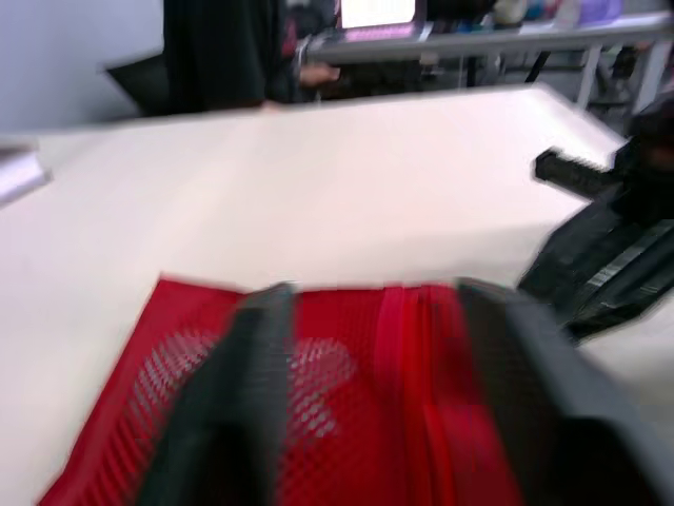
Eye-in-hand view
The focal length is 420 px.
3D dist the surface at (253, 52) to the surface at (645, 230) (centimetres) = 85.3
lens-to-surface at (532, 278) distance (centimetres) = 13.0
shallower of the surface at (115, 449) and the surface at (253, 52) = surface at (115, 449)
